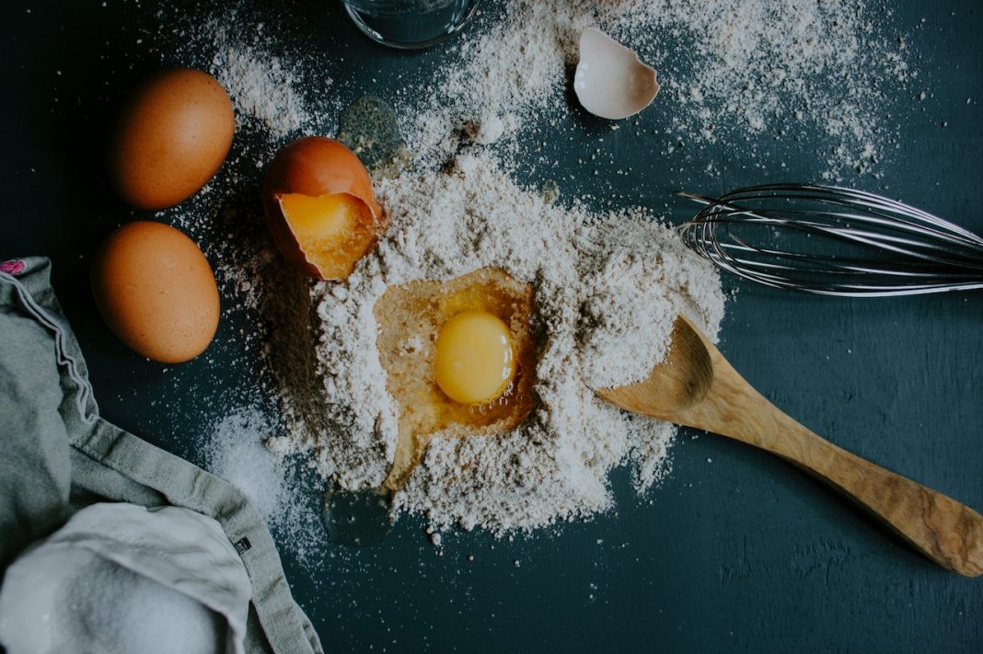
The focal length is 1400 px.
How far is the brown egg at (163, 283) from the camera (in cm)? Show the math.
Endpoints: (157, 222), (158, 362)
Physical span ≈ 5.0 cm
Span in the image = √((158 - 157)² + (362 - 222)²) = 140 px
Depth = focal length · physical span / span in the image = 1400 · 5.0 / 140 = 50.0 cm
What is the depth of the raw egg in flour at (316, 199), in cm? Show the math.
Endpoints: (323, 136), (323, 280)
Physical span ≈ 5.2 cm
Span in the image = 280 - 136 = 144 px
Depth = focal length · physical span / span in the image = 1400 · 5.2 / 144 = 50.6 cm
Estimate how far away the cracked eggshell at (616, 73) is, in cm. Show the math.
Endpoints: (600, 29), (600, 117)
Physical span ≈ 3.4 cm
Span in the image = 117 - 29 = 88 px
Depth = focal length · physical span / span in the image = 1400 · 3.4 / 88 = 54.1 cm
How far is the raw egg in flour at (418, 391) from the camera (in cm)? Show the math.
Endpoints: (400, 284), (399, 489)
Physical span ≈ 7.8 cm
Span in the image = √((400 - 399)² + (489 - 284)²) = 205 px
Depth = focal length · physical span / span in the image = 1400 · 7.8 / 205 = 53.3 cm
